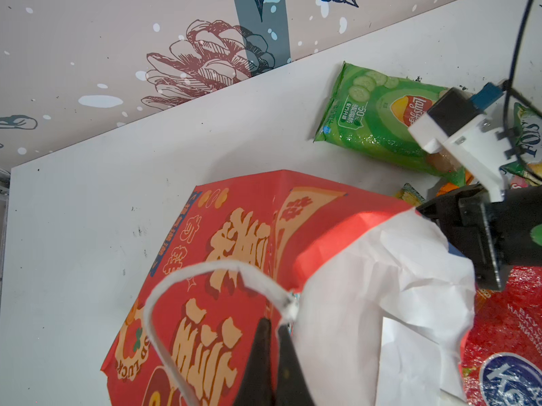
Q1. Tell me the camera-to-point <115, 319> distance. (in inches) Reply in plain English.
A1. Depth: 13.3 inches.

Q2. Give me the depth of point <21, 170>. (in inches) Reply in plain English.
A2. Roughly 17.3 inches.

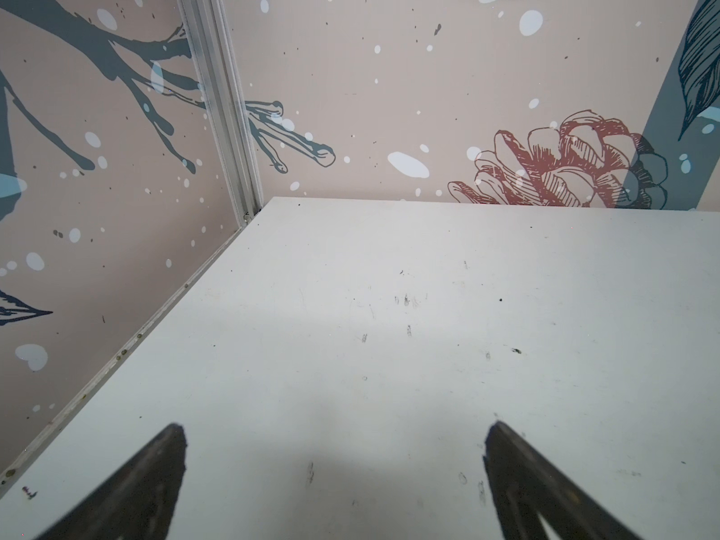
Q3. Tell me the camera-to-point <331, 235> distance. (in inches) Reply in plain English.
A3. Depth: 16.0 inches.

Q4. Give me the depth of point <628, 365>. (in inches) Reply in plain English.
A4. Roughly 9.7 inches.

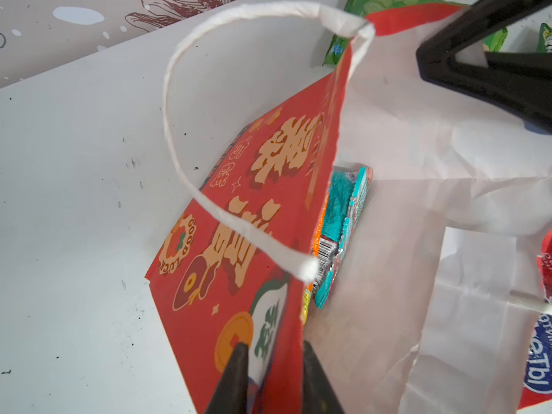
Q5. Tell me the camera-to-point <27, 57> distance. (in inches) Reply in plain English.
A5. Depth: 16.7 inches.

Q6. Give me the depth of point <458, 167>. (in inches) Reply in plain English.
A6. Roughly 8.8 inches.

